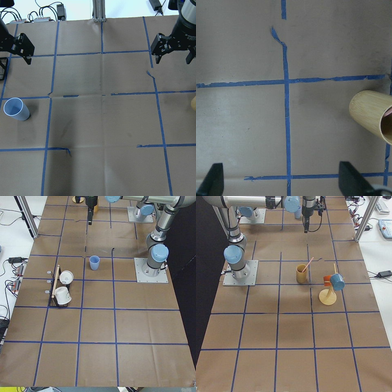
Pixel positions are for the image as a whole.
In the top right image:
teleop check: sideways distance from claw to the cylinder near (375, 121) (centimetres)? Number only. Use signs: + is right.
17.3

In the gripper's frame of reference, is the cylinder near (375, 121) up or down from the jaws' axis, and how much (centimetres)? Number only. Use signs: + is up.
0.5

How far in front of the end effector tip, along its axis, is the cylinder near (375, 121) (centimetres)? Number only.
15.9

